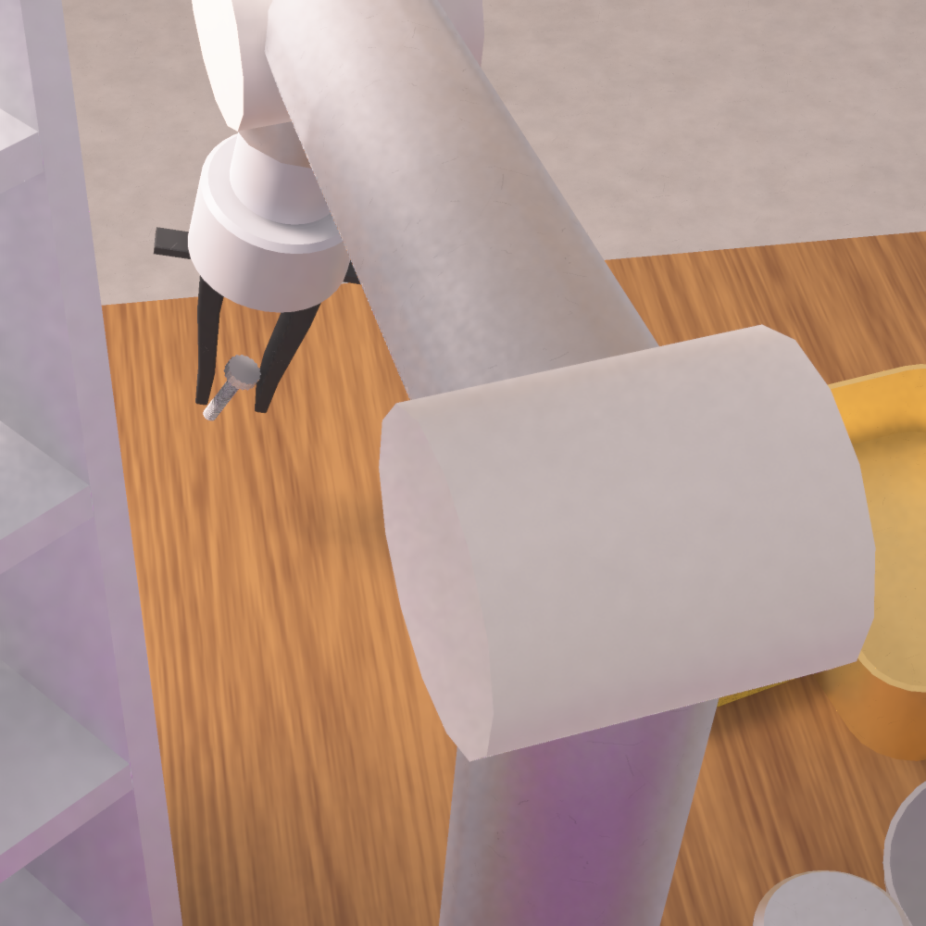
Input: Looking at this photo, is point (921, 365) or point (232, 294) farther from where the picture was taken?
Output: point (921, 365)
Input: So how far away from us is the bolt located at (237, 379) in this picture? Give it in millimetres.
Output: 1234
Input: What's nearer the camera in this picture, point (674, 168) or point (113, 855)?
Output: point (113, 855)
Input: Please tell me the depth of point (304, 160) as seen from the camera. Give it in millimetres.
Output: 1058
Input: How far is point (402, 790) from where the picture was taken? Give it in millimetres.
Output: 1178
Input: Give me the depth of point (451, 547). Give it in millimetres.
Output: 601
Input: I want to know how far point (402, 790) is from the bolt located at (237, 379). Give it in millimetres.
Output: 236
